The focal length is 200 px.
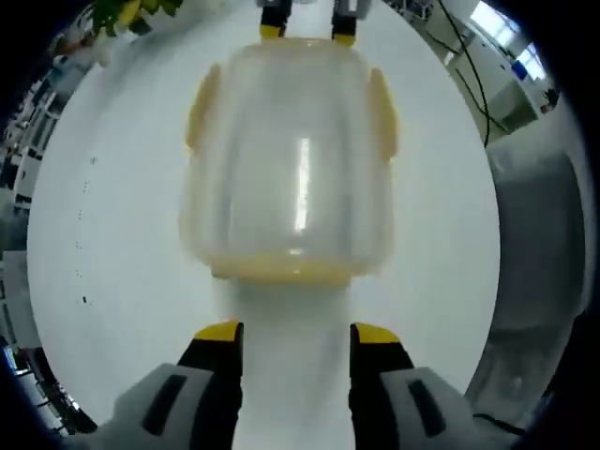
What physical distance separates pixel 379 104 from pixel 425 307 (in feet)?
0.71

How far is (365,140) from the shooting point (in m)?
0.17

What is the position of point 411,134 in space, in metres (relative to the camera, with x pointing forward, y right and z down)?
(0.169, 0.124, -0.106)

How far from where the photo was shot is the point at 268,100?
0.549 ft

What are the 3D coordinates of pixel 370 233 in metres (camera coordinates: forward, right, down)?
(0.158, 0.062, 0.001)

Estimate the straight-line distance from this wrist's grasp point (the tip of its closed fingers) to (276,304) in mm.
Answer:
31

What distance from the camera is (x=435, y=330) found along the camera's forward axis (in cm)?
15.1

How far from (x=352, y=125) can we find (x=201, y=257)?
0.609ft

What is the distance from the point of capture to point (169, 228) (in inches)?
6.07

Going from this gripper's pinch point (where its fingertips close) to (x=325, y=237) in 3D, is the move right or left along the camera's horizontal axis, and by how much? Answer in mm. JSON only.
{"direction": "right", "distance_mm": 26}

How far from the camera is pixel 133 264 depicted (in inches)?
5.89

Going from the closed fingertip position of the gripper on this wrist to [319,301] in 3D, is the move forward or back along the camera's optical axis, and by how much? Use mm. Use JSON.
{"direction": "forward", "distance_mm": 28}

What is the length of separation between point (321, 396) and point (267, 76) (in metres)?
0.34

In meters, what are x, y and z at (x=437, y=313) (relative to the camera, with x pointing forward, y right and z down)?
(0.153, 0.144, 0.083)

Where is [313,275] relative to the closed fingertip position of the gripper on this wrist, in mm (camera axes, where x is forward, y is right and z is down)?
(30, 16, -17)

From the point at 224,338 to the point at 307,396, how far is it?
0.431ft

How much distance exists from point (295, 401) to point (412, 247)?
18.7 cm

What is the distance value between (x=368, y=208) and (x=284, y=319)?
0.380 feet

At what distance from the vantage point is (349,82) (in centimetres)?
17.3

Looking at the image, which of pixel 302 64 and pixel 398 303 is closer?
pixel 398 303

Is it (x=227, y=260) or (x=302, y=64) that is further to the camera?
(x=302, y=64)

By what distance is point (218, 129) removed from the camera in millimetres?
164

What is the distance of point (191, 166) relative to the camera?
16.0cm

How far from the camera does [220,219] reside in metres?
0.16
